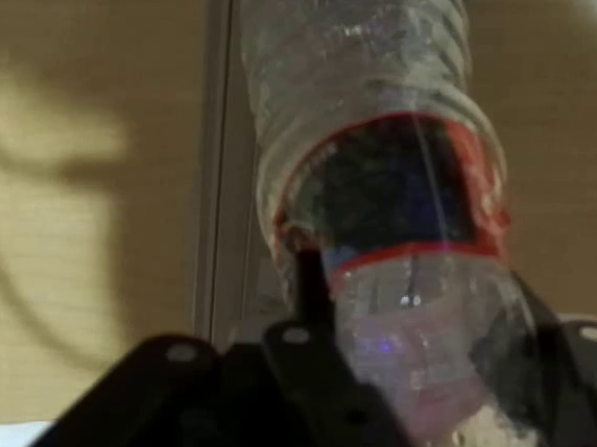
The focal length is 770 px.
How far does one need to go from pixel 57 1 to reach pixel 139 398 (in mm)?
252

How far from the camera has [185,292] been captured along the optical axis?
0.341 metres

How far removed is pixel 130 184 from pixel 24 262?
0.227 feet

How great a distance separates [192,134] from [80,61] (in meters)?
0.057

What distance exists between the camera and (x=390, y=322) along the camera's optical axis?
14.2 cm

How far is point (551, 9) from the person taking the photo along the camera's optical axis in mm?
280

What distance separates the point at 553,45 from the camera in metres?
0.283

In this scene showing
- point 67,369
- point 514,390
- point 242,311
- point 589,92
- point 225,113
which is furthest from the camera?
point 67,369

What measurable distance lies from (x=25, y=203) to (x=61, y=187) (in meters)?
0.021

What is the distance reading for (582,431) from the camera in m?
0.110

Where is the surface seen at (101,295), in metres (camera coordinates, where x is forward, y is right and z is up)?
(0.350, -0.091, -0.033)

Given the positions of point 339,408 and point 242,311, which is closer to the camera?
point 339,408

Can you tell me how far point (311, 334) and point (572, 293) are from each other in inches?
8.14

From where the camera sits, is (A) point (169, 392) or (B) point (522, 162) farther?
(B) point (522, 162)

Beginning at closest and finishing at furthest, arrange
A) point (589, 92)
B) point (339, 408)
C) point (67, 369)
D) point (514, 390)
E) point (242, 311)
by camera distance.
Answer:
point (339, 408) < point (514, 390) < point (589, 92) < point (242, 311) < point (67, 369)

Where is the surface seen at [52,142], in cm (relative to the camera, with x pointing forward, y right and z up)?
(33.4, -10.9, 3.6)

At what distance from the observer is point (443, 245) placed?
14.9cm

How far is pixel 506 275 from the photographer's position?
149mm

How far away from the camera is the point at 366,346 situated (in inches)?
5.57

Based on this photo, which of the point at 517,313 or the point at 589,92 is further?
the point at 589,92

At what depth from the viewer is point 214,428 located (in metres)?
0.117

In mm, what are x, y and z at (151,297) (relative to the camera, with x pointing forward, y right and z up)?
(346, -67, -34)
